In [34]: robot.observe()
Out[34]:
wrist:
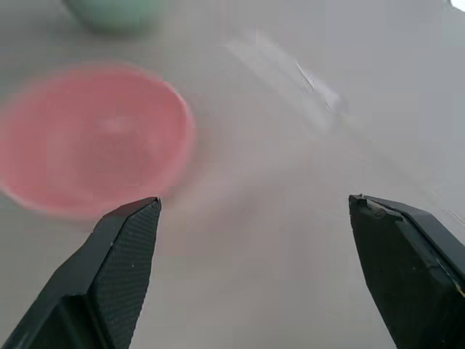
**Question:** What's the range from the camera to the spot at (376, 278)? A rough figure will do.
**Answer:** 8 centimeters

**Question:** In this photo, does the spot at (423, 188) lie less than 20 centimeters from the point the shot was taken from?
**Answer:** No

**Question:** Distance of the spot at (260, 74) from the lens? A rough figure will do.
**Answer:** 33 centimeters

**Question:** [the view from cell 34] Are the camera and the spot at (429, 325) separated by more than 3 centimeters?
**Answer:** Yes

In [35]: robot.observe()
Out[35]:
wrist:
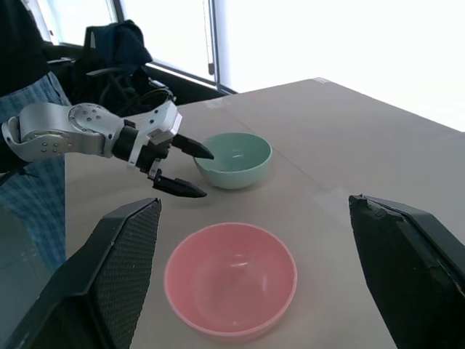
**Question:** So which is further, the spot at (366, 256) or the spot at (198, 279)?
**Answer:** The spot at (198, 279)

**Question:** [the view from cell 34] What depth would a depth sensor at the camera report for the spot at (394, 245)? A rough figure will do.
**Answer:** 7 centimeters

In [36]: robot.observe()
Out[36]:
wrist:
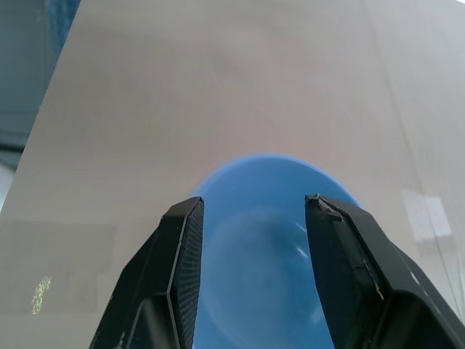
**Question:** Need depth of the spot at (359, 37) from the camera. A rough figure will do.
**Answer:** 41 centimeters

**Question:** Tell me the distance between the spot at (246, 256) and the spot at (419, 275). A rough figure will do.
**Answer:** 11 centimeters

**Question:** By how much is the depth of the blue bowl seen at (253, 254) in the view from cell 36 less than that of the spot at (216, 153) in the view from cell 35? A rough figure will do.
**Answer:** 35 centimeters

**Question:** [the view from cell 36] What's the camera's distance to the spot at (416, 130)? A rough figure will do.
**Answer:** 37 centimeters

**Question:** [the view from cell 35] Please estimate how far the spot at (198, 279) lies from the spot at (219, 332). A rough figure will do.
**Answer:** 6 centimeters

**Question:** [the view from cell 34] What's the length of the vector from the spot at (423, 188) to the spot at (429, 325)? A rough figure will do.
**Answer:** 26 centimeters

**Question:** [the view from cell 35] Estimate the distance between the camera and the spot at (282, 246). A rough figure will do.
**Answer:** 32 centimeters

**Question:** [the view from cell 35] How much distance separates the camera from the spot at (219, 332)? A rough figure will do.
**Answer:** 28 centimeters

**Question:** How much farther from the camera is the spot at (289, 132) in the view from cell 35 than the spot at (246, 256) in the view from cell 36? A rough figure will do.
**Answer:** 46 centimeters

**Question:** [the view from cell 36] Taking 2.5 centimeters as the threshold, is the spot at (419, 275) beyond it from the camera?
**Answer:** Yes

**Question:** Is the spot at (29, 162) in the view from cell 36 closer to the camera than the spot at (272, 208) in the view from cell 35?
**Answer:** Yes

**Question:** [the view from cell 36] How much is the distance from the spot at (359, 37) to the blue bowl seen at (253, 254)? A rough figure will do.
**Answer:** 39 centimeters

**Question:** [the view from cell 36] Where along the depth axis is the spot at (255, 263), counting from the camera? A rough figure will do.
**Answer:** 16 centimeters

